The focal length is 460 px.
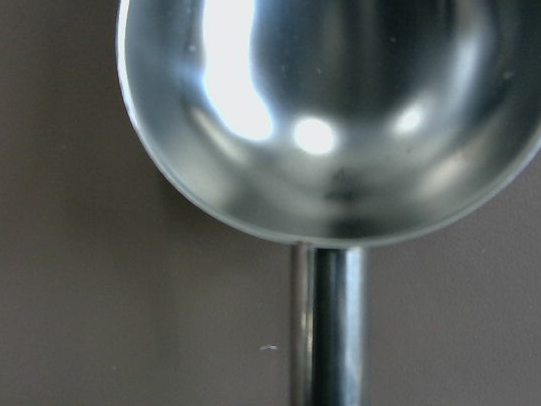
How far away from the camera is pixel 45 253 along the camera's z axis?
6.49 inches

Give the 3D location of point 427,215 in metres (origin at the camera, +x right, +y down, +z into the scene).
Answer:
(0.039, 0.003, 0.115)

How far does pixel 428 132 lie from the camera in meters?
0.124

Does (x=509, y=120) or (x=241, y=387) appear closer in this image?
(x=509, y=120)

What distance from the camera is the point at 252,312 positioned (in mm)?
157

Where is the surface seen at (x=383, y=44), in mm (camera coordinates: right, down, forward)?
(32, -44, 129)

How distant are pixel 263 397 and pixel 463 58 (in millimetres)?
125

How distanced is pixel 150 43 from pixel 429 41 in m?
0.074

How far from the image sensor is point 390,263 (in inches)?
5.76

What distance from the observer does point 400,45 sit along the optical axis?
0.419 ft

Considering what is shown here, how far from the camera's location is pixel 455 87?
0.403 ft

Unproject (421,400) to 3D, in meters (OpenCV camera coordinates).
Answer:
(0.049, 0.064, 0.154)

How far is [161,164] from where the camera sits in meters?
0.114

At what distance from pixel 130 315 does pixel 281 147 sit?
0.274ft

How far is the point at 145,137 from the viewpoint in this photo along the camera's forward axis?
114mm

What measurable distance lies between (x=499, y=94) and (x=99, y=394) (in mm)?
166

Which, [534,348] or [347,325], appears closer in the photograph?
[347,325]

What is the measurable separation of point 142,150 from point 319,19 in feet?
0.228

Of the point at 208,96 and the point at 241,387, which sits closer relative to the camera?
the point at 208,96

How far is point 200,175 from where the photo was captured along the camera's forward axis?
0.119 metres

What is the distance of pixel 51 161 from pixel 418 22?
0.125 m
